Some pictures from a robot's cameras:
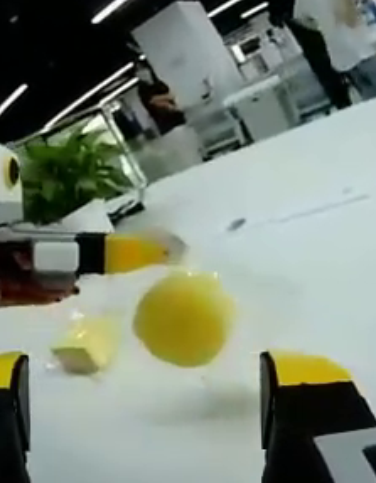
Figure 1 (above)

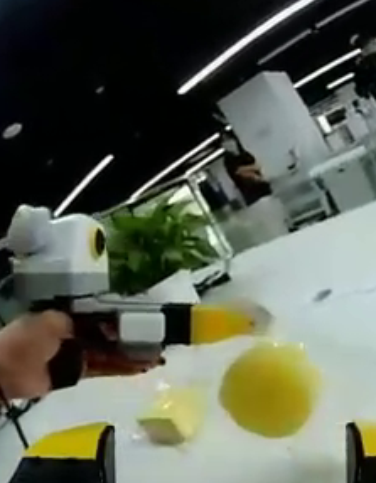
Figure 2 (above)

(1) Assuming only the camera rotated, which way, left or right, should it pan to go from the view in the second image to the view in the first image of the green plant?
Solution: right
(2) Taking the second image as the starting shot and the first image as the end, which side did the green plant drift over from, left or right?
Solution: right
